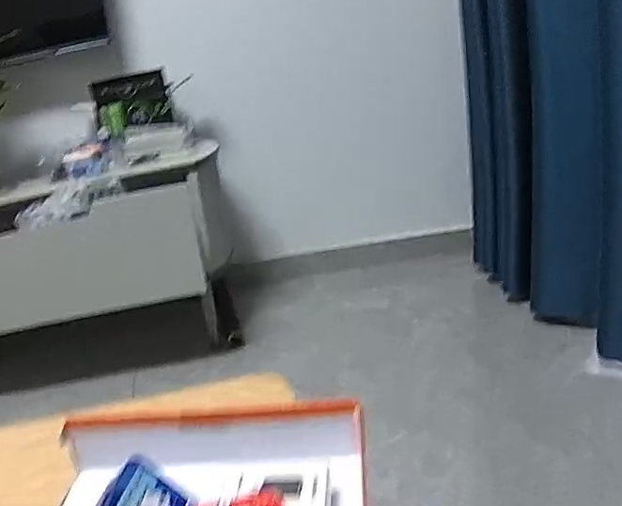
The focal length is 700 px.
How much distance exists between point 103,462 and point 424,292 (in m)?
1.37

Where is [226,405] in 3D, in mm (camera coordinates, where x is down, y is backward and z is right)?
(133, -603, -74)

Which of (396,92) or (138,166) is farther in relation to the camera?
(396,92)

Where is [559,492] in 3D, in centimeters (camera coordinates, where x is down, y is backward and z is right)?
(35.7, -99.4, 39.1)

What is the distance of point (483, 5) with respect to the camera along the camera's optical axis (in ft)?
5.21

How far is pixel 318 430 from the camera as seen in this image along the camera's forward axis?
1.596 feet

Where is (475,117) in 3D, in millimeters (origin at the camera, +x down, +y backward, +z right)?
(-355, -1745, 419)

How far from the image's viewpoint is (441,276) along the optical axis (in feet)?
6.21

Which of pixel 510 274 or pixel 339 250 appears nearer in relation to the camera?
pixel 510 274

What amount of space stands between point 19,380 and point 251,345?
0.56 meters

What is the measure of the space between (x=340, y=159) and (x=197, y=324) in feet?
1.90

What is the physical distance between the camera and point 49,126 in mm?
1714

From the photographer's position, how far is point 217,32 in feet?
5.63

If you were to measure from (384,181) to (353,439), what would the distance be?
58.30 inches

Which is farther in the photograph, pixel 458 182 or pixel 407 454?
pixel 458 182

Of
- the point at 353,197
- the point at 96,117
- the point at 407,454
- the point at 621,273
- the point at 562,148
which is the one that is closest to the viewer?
the point at 407,454

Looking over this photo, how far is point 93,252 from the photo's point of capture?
1370 mm

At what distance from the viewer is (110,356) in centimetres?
160.8

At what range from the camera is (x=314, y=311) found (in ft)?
5.72

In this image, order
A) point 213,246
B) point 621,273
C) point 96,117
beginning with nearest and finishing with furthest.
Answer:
point 621,273
point 213,246
point 96,117

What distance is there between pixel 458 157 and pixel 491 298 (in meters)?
0.43

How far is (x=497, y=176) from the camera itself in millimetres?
1691

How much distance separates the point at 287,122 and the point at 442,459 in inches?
40.17
